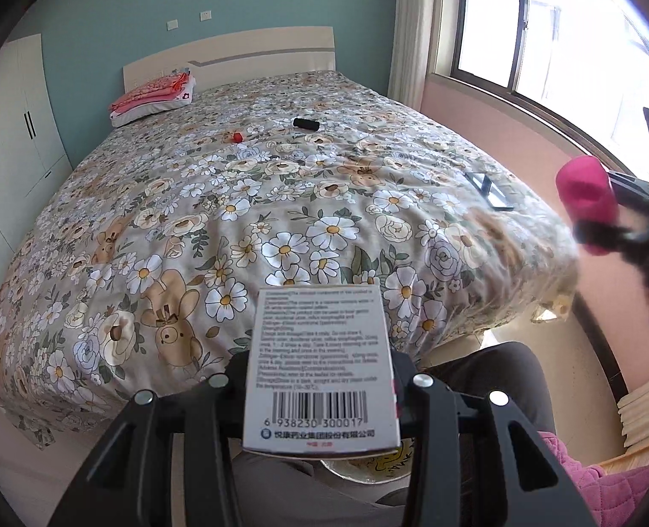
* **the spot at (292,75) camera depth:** 165 cm
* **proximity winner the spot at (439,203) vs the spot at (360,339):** the spot at (360,339)
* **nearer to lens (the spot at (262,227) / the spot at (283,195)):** the spot at (262,227)
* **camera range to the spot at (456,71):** 144 cm
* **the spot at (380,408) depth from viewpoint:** 6 cm
